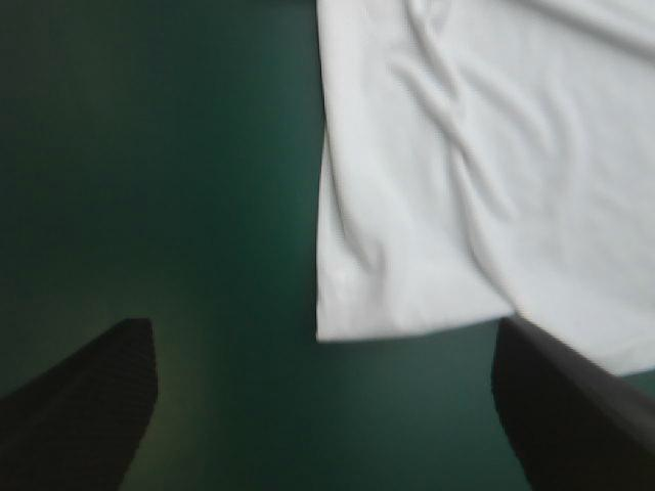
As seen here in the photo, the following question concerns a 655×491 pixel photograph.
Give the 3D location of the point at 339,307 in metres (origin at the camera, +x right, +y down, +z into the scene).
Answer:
(0.010, 0.055, 0.321)

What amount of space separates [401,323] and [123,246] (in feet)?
0.619

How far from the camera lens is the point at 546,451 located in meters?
0.097

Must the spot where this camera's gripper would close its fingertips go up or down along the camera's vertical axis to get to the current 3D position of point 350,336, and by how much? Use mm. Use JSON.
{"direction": "down", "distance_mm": 42}

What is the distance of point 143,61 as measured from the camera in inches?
14.20

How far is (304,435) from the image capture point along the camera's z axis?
0.312 meters

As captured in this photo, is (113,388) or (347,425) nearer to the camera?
(113,388)

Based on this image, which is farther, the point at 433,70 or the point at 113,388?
the point at 433,70

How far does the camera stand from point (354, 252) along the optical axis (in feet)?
1.080

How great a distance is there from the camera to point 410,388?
0.318m

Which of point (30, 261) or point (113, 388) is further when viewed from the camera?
point (30, 261)

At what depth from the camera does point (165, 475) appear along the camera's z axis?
1.016 ft

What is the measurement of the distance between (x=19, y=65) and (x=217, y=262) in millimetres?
202

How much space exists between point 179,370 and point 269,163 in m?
0.147

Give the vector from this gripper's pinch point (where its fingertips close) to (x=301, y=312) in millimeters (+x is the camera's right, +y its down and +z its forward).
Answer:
(-16, 28, 205)

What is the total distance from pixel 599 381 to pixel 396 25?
318 millimetres

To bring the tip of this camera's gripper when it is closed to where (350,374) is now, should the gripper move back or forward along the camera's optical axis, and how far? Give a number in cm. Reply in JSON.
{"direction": "forward", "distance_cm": 20.0}

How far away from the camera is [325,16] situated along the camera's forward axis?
35.8 centimetres

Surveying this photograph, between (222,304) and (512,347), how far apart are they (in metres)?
0.244

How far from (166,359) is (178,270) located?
0.056m

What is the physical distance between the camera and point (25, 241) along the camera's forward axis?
0.337 m

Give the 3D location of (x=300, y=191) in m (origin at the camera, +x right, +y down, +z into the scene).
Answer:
(-0.016, -0.019, 0.341)

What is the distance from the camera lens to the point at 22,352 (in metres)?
0.325

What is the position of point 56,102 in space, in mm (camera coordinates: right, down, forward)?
(-186, -82, 356)

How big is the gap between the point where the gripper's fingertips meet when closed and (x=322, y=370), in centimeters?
21.0
